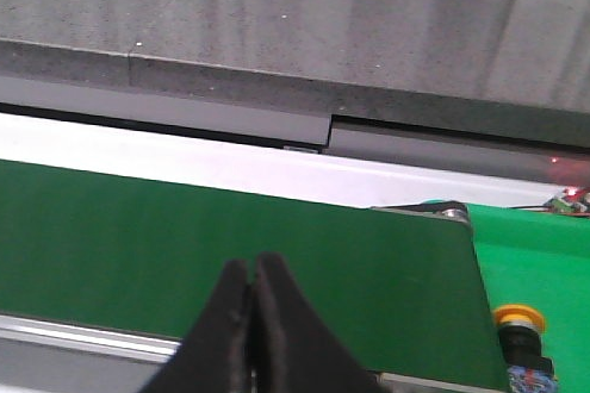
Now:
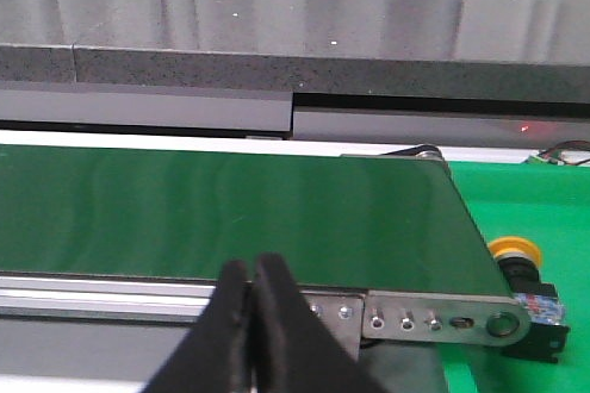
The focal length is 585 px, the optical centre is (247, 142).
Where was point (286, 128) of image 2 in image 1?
[323, 141]
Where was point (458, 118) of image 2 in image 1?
[491, 149]
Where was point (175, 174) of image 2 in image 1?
[218, 217]
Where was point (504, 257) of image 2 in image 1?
[508, 325]
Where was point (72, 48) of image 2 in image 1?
[127, 56]
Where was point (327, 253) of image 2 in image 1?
[347, 324]
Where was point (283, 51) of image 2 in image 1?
[327, 74]
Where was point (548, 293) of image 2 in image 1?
[546, 369]
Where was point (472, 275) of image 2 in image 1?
[474, 363]
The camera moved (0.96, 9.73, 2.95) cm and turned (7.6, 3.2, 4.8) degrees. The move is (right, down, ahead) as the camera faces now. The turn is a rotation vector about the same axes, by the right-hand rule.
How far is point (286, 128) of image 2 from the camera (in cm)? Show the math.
In image 1: (323, 141)
Lens distortion: small
With the camera's turn undone = (323, 141) rotated by (-7.6, -3.2, -4.8) degrees = (293, 214)
Parallax in y = 214 - 128 = 86 px
Pixels from centre = 214 - 142 = 72 px
Depth = (focal length × move down - pixels from centre × move ahead) / parallax = (585 × 9.73 - 72 × 2.95) / 86 = (5692.05 - 212.4) / 86 = 5479.65 / 86 = 63.7 cm
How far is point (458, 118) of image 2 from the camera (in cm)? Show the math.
In image 1: (491, 149)
Lens distortion: small
With the camera's turn undone = (491, 149) rotated by (-7.6, -3.2, -4.8) degrees = (458, 207)
Parallax in y = 207 - 118 = 89 px
Pixels from centre = 207 - 142 = 65 px
Depth = (focal length × move down - pixels from centre × move ahead) / parallax = (585 × 9.73 - 65 × 2.95) / 89 = (5692.05 - 191.75) / 89 = 5500.3 / 89 = 61.8 cm
